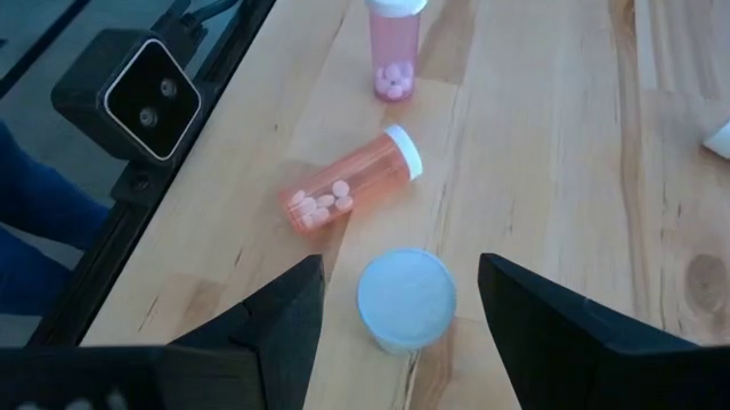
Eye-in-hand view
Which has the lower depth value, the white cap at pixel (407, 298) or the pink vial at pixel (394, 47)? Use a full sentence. Of the white cap at pixel (407, 298) and the pink vial at pixel (394, 47), the shallower in depth is the white cap.
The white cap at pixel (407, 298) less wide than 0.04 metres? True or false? true
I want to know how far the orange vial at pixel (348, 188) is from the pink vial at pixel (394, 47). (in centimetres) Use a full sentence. The distance of the orange vial at pixel (348, 188) from the pink vial at pixel (394, 47) is about 6.9 centimetres.
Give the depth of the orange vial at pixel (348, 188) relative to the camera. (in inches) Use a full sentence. The orange vial at pixel (348, 188) sits 6.7 inches from the camera.
